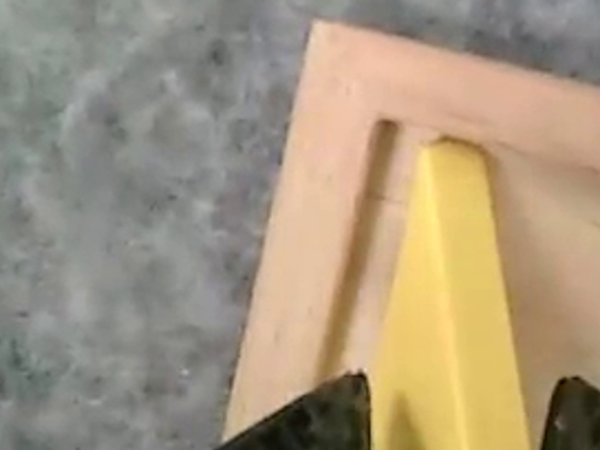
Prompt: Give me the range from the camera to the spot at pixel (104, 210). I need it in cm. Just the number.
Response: 14.6

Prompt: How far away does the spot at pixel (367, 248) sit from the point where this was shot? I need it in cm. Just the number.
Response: 13.3

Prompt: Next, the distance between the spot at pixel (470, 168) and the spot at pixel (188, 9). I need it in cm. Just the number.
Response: 4.4

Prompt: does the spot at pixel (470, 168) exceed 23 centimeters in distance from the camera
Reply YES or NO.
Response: NO

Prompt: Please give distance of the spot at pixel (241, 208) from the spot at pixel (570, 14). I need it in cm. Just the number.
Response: 5.1

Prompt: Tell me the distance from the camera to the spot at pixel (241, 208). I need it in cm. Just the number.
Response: 14.0

